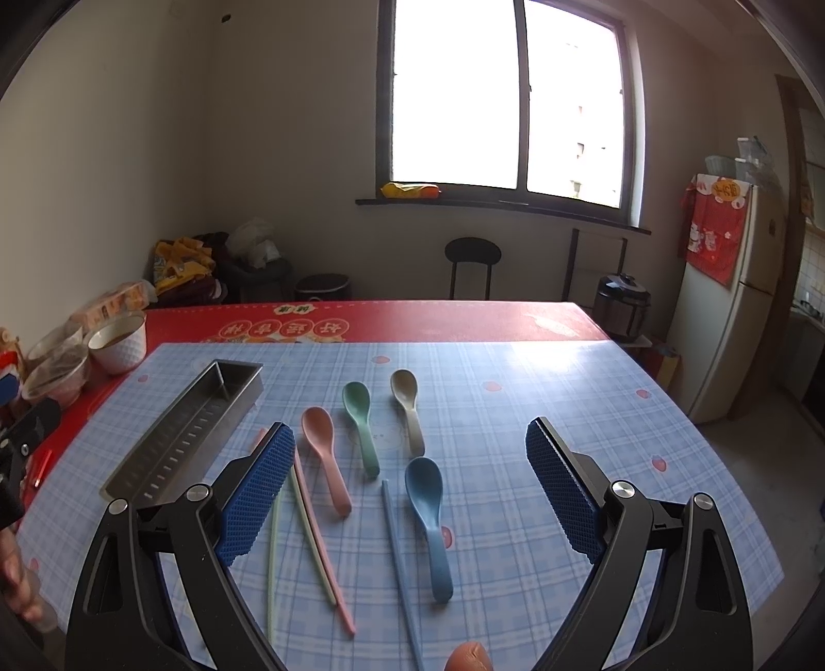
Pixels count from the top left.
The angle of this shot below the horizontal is 27 degrees.
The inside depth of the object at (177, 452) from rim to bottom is 39 millimetres.
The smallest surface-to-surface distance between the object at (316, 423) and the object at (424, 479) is 56 millimetres.
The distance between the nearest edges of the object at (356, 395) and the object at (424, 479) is 32 millimetres.
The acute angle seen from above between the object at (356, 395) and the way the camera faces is 19 degrees.
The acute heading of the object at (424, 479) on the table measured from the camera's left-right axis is 78 degrees.
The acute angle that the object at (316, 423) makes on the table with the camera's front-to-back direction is 20 degrees.
